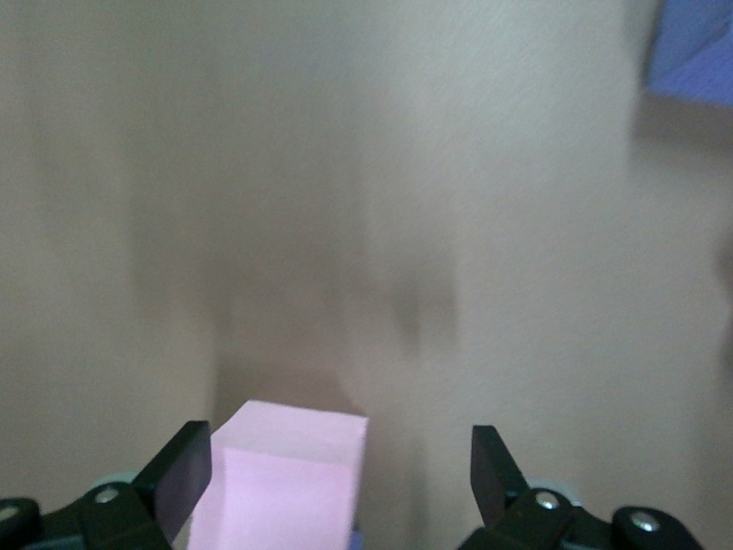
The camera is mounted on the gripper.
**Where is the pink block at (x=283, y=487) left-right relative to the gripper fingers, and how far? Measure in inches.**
0.8 inches left

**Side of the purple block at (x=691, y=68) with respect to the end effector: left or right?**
right

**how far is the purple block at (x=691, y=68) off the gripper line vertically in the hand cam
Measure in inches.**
5.8 inches up

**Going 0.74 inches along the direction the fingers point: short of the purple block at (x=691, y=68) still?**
yep

